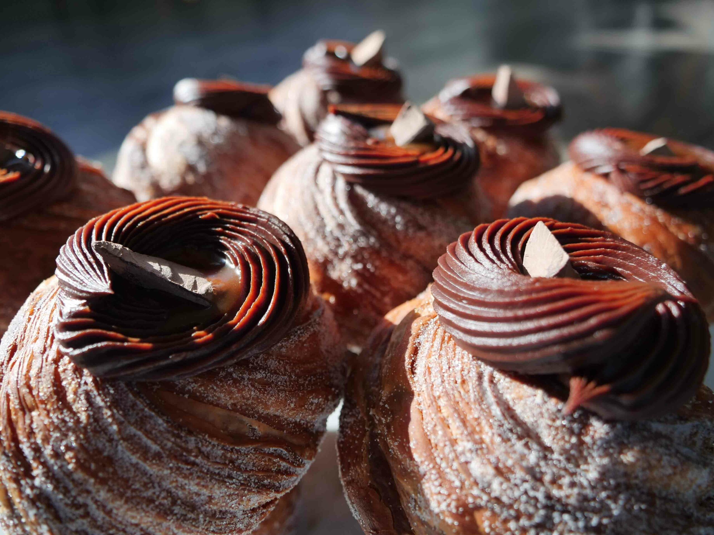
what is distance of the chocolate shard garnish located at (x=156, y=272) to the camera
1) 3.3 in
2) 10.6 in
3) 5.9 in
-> 3
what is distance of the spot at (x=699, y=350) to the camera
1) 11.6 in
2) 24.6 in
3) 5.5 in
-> 3
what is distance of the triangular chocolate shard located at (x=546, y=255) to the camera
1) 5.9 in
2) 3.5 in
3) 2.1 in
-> 1
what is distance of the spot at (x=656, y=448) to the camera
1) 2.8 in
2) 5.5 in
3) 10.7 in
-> 2
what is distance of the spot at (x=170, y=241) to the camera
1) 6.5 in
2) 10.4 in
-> 1
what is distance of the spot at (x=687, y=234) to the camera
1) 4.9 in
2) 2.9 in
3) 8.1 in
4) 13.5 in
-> 3
